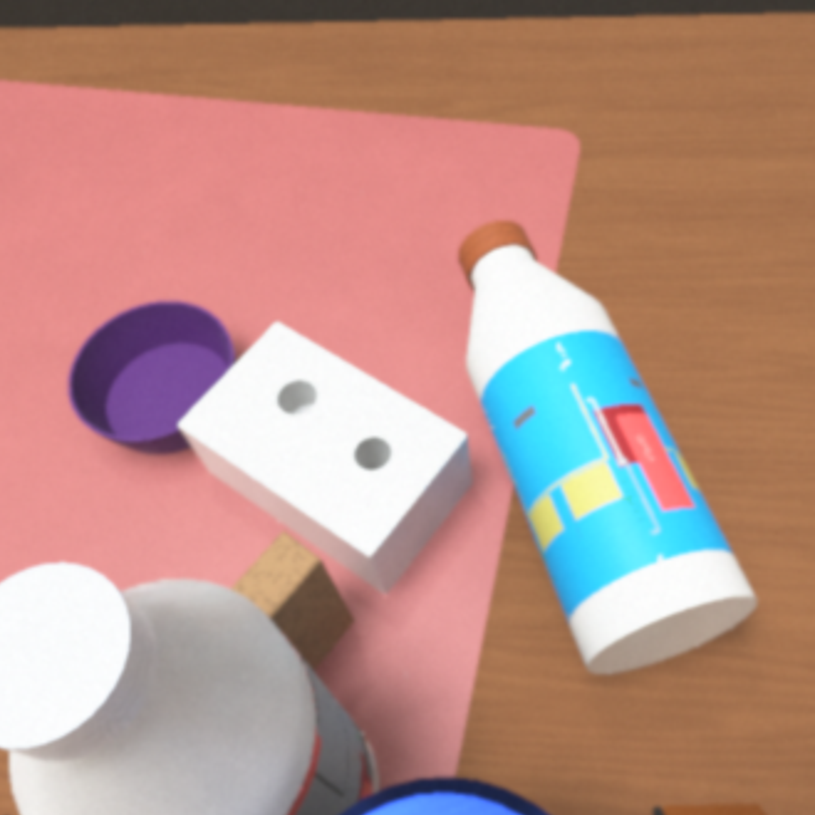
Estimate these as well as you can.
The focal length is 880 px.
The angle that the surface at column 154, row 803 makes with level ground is 62 degrees.
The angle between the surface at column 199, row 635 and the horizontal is 62 degrees.
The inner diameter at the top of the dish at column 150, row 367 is 0.065 meters.
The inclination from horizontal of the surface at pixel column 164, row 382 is 0 degrees.
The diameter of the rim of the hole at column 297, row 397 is 0.016 meters.
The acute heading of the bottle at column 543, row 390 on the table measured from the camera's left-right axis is 74 degrees.
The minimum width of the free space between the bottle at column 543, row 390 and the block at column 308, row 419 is 0.010 meters.
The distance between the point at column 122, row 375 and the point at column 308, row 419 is 0.111 meters.
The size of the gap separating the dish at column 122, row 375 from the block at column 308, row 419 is 0.005 meters.
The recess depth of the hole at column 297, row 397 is 0.019 meters.
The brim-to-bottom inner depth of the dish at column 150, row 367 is 0.021 meters.
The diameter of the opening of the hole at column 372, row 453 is 0.014 meters.
